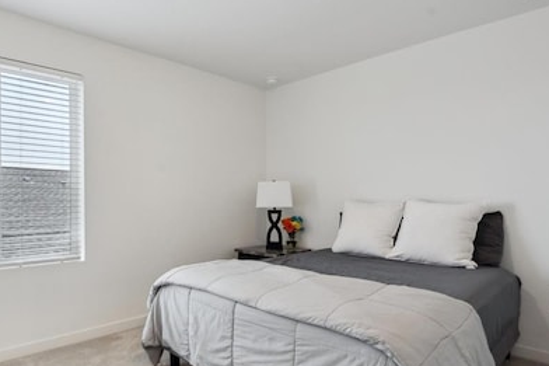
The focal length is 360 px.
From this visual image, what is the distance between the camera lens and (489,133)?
305 centimetres

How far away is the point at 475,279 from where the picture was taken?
2.29 m

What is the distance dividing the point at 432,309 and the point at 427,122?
207 cm

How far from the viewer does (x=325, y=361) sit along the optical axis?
1.42 m

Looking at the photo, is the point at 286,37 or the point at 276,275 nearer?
the point at 276,275

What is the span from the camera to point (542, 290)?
2821 mm

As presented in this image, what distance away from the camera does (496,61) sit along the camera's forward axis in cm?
304

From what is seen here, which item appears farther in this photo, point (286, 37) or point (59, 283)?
point (286, 37)

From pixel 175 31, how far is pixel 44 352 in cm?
258

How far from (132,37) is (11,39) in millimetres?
866

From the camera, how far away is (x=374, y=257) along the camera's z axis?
2939mm

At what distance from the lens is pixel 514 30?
9.79 feet

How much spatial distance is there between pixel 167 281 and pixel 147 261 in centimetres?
106

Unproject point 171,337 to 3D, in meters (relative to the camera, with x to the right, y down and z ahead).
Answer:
(-0.62, 0.92, 2.05)

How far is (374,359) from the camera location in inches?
51.6

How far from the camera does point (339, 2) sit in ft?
8.42

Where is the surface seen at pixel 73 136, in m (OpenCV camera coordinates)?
(-1.58, -0.36, 2.65)

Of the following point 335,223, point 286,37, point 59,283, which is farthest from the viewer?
point 335,223

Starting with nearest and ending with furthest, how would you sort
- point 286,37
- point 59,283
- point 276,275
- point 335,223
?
point 276,275 → point 59,283 → point 286,37 → point 335,223

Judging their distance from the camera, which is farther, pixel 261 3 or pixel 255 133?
pixel 255 133

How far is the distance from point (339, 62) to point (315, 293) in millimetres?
2581

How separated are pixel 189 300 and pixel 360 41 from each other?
2.48m

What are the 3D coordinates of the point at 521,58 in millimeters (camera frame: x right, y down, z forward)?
(1680, -859, 2964)
